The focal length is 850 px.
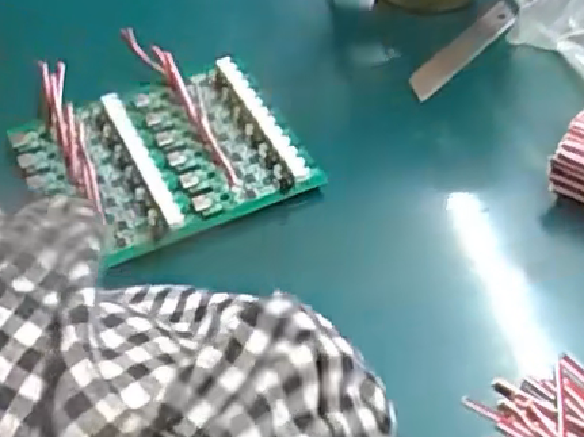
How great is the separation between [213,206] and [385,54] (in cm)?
20.4

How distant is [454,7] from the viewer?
1.621ft

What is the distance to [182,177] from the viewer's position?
16.16 inches

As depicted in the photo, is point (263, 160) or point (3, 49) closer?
point (263, 160)

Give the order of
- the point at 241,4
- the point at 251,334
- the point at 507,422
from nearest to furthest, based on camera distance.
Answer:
the point at 251,334
the point at 507,422
the point at 241,4

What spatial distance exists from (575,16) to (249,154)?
19.4 centimetres

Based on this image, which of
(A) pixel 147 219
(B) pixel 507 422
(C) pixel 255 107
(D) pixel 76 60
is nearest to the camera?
(B) pixel 507 422

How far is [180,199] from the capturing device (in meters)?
0.402

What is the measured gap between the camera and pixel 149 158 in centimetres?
41.7

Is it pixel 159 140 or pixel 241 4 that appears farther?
pixel 241 4

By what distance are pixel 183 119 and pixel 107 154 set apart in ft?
0.137

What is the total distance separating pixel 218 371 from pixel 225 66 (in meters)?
0.247

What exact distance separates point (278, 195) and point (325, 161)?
0.878 ft

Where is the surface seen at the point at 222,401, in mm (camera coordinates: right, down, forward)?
(-19, 51, 241)

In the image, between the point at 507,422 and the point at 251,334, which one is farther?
the point at 507,422

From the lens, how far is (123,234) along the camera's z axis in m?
0.393

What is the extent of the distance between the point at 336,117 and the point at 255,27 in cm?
9.1

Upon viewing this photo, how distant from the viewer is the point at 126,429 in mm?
226

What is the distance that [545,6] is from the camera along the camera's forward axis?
44.5cm

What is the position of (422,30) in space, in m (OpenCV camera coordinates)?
(0.080, -0.115, 0.518)

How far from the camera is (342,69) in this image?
58.5 cm

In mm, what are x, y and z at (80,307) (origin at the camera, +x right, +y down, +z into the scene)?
(-60, 25, 246)

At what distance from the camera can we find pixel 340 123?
635 millimetres
